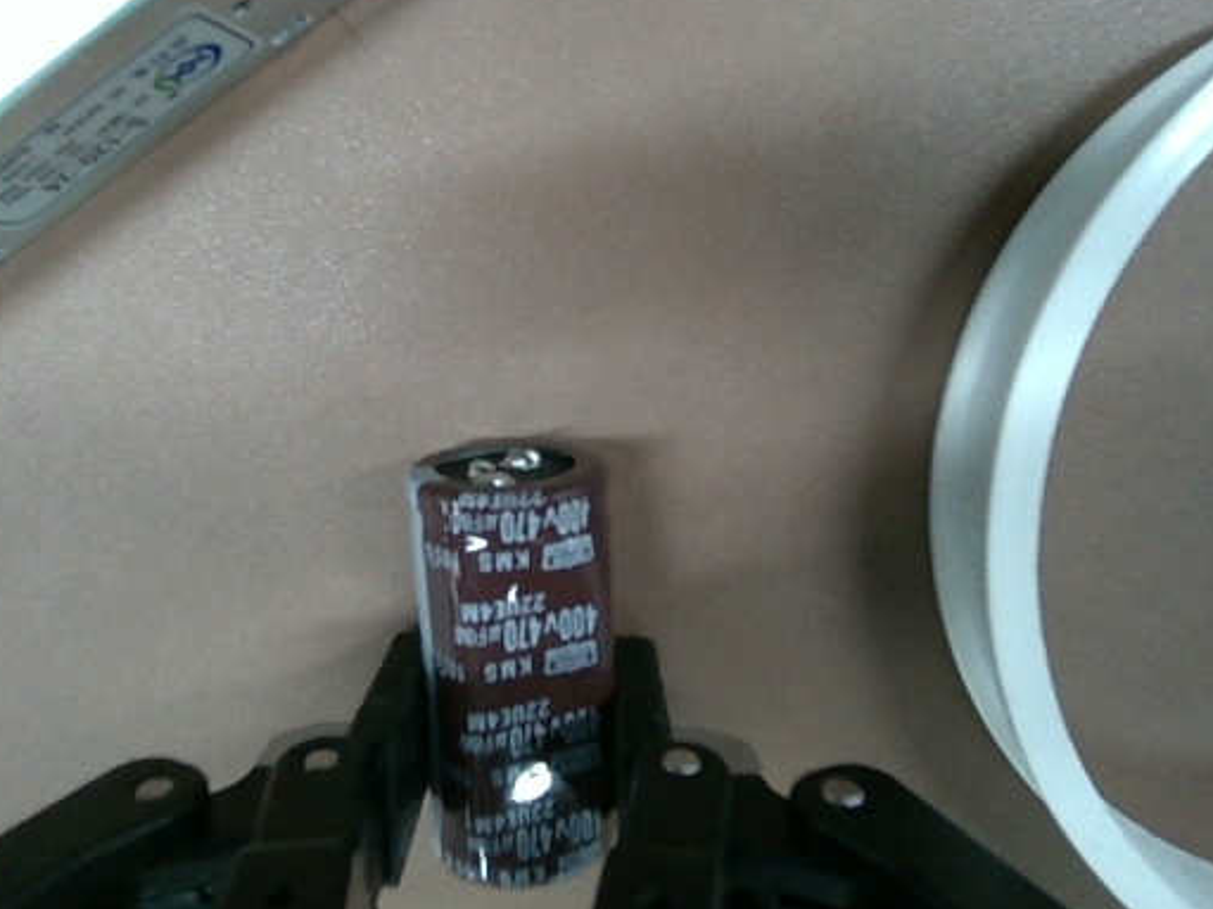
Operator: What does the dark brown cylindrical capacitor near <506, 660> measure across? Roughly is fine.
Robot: 3 cm.
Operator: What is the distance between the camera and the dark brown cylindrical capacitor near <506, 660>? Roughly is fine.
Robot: 13 cm.
